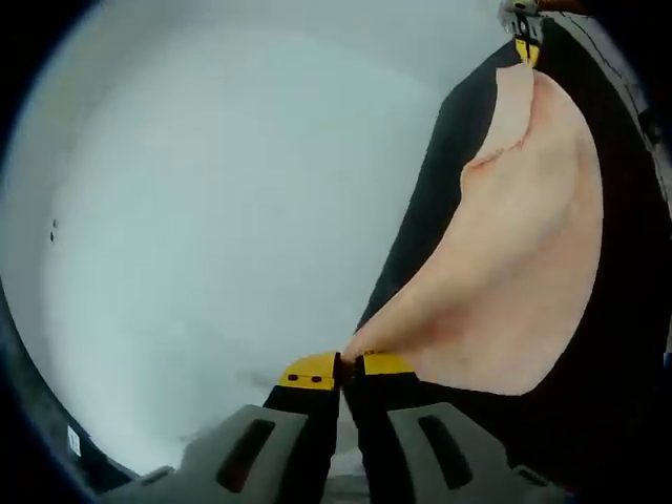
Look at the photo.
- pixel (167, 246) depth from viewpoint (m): 0.53
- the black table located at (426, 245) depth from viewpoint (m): 0.49
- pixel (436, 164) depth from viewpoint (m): 0.61
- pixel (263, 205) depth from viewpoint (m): 0.60
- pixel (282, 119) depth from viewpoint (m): 0.61
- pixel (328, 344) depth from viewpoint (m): 0.63
